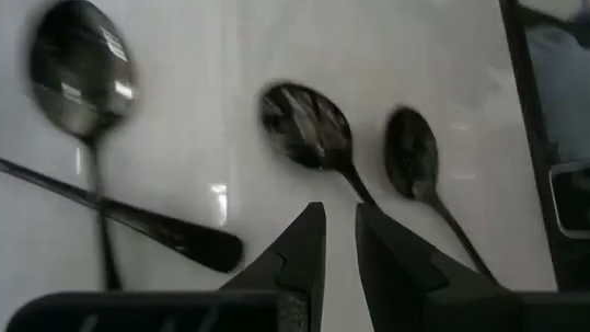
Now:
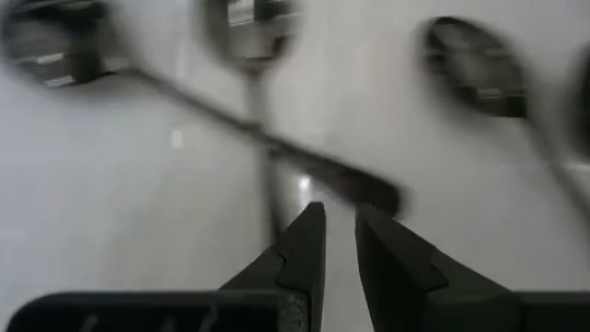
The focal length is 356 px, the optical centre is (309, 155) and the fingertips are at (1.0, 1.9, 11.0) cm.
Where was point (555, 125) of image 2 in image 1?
[372, 175]
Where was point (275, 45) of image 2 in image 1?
[109, 115]
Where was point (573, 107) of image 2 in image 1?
[388, 159]
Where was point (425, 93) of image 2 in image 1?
[259, 152]
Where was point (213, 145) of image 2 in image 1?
[45, 210]
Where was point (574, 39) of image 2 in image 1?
[385, 102]
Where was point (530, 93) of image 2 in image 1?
[353, 148]
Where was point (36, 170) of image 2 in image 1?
out of view
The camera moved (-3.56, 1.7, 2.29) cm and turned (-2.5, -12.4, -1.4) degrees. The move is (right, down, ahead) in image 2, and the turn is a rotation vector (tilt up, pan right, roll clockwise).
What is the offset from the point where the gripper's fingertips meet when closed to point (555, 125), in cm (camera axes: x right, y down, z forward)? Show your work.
Same point in image 1: (372, 175)
Lens distortion: small
Without the rotation = (372, 175) rotated by (2.5, 12.4, 1.4) degrees = (455, 163)
Shift in x = 455 - 555 = -100 px
Pixels from centre = 455 - 309 = 146 px
Depth = (focal length * move right - pixels from centre * move ahead) / shift = (356 * (-3.56) - 146 * 2.29) / (-100) = (-1267.36 - 334.34) / (-100) = -1601.7 / (-100) = 16.0 cm
Right of the camera ≈ 11.2 cm
Down from the camera ≈ -1.4 cm
Offset = (right, down, depth) - fingertips = (11.2, -1.4, 16.0) - (1.0, 1.9, 11.0) = (10.2, -3.3, 5.0) cm
Would closing now pinch that exact spot? no
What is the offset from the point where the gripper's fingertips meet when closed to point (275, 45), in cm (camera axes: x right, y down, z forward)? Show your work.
Same point in image 1: (109, 115)
Lens distortion: small
Without the rotation = (109, 115) rotated by (2.5, 12.4, 1.4) degrees = (201, 100)
Shift in x = 201 - 275 = -74 px
Pixels from centre = 201 - 309 = -108 px
Depth = (focal length * move right - pixels from centre * move ahead) / shift = (356 * (-3.56) - (-108) * 2.29) / (-74) = (-1267.36 - (-247.32)) / (-74) = -1020.04 / (-74) = 13.8 cm
Right of the camera = (x - centre x) * depth / focal length = (275 - 309) * 13.8 / 356 = -1.3 cm
Down from the camera = (y - centre y) * depth / focal length = (45 - 155) * 13.8 / 356 = -4.3 cm
Offset = (right, down, depth) - fingertips = (-1.3, -4.3, 13.8) - (1.0, 1.9, 11.0) = (-2.3, -6.2, 2.8) cm
Would closing now pinch that exact spot? no
